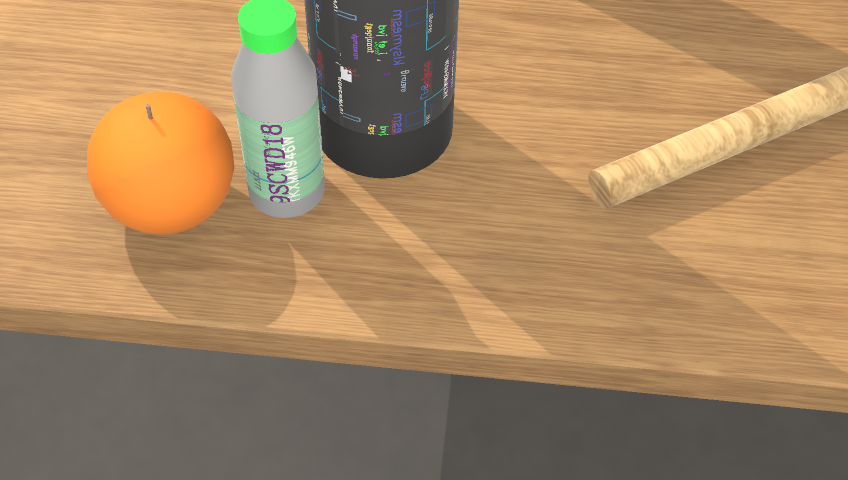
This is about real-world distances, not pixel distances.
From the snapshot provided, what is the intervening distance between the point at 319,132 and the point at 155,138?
0.094 meters

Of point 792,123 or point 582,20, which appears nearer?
point 792,123

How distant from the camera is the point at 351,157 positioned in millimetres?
768

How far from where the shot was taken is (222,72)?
0.829 metres

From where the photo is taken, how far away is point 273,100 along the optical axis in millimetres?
677

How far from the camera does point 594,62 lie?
33.07 inches

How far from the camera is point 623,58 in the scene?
0.843 meters

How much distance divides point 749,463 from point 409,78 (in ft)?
2.902

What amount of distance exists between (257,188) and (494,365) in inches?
6.85

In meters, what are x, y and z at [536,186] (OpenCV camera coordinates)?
(0.069, -0.033, 0.775)

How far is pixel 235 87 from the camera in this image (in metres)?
0.684

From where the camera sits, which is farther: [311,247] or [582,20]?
[582,20]

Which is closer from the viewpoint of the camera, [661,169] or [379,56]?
[379,56]

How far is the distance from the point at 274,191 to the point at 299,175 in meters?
0.019

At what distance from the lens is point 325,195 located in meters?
0.768

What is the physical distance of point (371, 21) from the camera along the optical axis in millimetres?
672

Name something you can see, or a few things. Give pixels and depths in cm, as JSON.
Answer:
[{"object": "bottle", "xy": [277, 111], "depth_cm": 68.3}]

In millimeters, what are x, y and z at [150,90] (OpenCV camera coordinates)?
(-178, -97, 819)
